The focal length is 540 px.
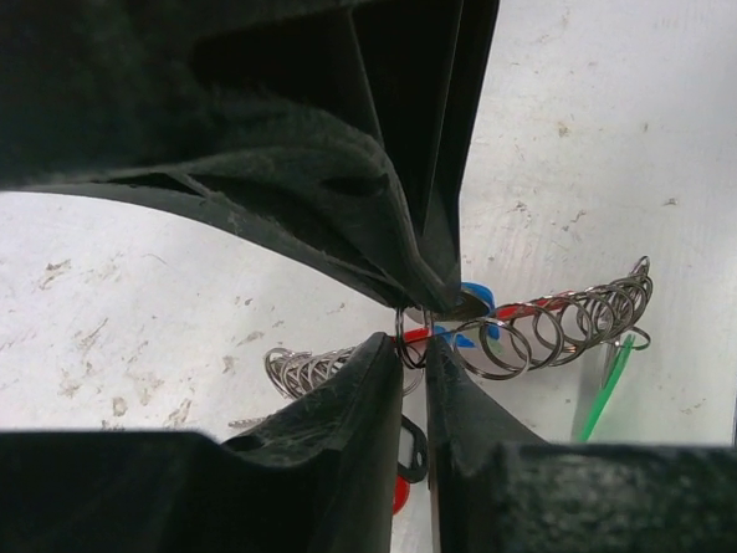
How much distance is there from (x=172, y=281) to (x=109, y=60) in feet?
0.919

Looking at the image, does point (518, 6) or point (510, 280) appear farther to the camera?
point (518, 6)

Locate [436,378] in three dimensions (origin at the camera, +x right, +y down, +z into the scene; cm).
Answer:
(1.3, 2.0, 10.4)

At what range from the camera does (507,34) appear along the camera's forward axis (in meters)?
0.333

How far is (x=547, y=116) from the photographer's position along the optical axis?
290mm

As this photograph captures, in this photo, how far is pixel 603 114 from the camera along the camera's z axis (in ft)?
0.920

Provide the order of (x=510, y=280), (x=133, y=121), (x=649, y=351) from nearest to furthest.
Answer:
(x=133, y=121) → (x=649, y=351) → (x=510, y=280)

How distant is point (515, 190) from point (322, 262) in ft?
0.612

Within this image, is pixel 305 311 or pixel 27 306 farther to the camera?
pixel 27 306

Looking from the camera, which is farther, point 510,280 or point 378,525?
point 510,280

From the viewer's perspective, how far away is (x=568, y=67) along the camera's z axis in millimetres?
305

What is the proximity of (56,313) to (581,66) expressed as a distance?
0.325 meters

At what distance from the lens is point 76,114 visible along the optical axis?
3.5 centimetres

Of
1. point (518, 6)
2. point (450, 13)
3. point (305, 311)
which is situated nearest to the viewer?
point (450, 13)

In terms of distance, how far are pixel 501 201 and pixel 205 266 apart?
0.160 metres

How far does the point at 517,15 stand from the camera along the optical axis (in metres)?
0.340

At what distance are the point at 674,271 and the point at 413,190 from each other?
0.177 metres

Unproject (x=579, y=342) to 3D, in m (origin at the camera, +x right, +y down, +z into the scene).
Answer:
(0.086, 0.027, 0.211)

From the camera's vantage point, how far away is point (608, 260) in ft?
0.779

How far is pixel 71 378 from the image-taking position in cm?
28.3

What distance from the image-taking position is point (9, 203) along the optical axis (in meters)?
0.368

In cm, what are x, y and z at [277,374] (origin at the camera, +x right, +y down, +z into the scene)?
(-4.0, 4.5, 25.0)
